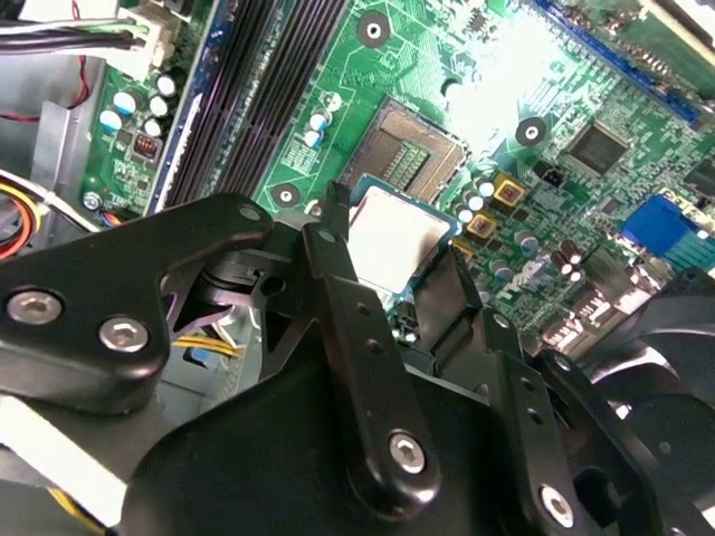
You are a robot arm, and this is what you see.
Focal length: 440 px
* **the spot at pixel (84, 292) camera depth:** 7 cm
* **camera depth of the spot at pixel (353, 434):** 6 cm
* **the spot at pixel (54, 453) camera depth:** 6 cm
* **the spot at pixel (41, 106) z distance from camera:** 18 cm
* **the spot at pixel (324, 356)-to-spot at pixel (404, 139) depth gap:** 10 cm
